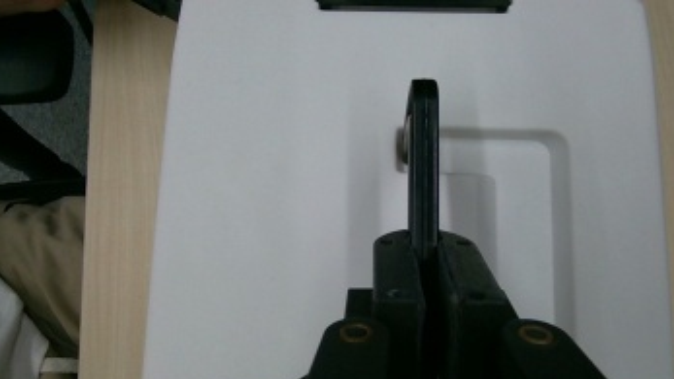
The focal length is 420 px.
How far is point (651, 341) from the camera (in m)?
0.128
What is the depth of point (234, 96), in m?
0.141
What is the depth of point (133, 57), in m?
0.345
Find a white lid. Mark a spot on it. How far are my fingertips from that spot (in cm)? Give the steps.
Where the fingertips would meet: pixel (411, 265), depth ≈ 11.2 cm
White lid: pixel (286, 193), depth ≈ 13.7 cm
Ahead = object depth − fingertip depth = 13.7 − 11.2 = 2.5 cm
Right of the fingertips ≈ -3.8 cm
Down from the fingertips ≈ -2.2 cm
Distance = √(ahead² + right² + down²) = √(2.5² + (-3.8)² + (-2.2)²) = 5.1 cm
